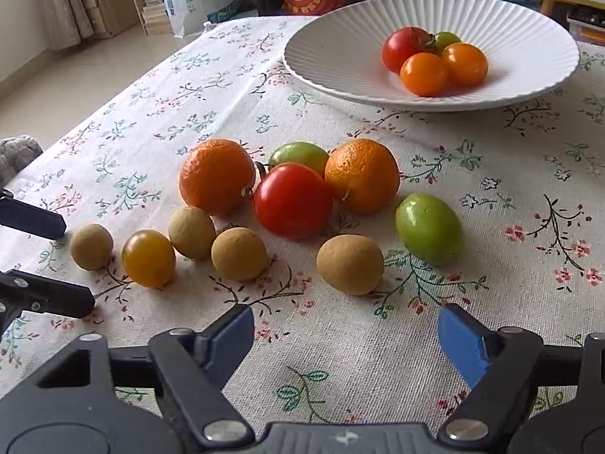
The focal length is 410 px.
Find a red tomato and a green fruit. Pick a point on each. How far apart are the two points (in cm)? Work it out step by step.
Red tomato: at (292, 201), depth ≈ 18.3 cm
Green fruit: at (426, 223), depth ≈ 16.6 cm
Offset across the image ≈ 5.8 cm
Depth offset = 18.3 - 16.6 = 1.7 cm
Straight-line distance = sqrt(offset across the image^2 + depth offset^2) = sqrt(5.8^2 + 1.7^2) = 6.0 cm
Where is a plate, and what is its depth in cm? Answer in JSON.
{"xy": [335, 52], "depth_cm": 29.3}
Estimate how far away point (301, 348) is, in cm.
15.8
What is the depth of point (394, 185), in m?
0.193
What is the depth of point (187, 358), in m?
0.077
